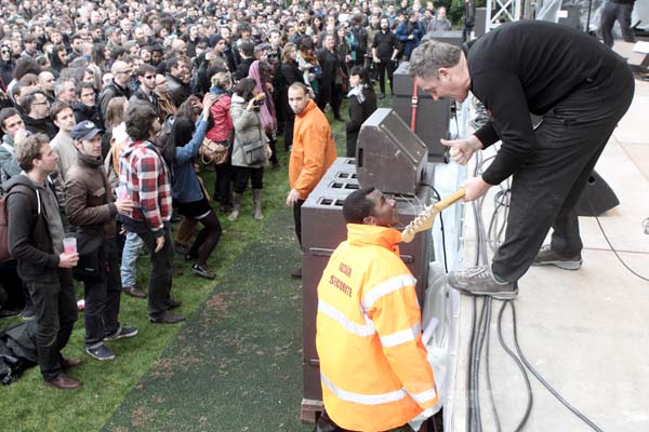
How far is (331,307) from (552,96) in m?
1.53

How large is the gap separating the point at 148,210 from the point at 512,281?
2817 millimetres

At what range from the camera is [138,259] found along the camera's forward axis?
687 cm

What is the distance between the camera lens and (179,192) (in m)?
6.21

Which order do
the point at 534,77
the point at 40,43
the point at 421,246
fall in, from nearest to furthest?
the point at 534,77 < the point at 421,246 < the point at 40,43

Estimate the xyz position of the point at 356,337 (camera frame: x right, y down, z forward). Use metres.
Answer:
(0.15, 0.57, 3.05)

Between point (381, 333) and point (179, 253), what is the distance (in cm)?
442

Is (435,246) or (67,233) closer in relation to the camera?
(67,233)

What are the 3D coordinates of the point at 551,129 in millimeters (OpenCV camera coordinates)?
(1162, -446, 3330)

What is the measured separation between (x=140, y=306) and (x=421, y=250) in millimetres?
3138

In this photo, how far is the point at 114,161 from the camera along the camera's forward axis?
18.9 ft

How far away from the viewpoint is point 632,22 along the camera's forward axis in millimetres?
12961

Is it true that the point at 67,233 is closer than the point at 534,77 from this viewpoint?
No

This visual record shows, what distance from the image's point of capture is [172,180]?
6.19 metres

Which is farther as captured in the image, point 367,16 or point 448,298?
point 367,16

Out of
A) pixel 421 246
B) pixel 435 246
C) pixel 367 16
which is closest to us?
pixel 421 246

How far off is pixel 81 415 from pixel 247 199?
4685mm

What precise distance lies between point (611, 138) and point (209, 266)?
4.50 m

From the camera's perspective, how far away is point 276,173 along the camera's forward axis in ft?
32.4

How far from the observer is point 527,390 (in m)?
3.13

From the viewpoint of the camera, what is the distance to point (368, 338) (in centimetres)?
304

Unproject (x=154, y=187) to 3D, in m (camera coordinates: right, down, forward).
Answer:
(-1.31, -0.22, 5.00)

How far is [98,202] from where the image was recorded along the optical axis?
4.84 meters
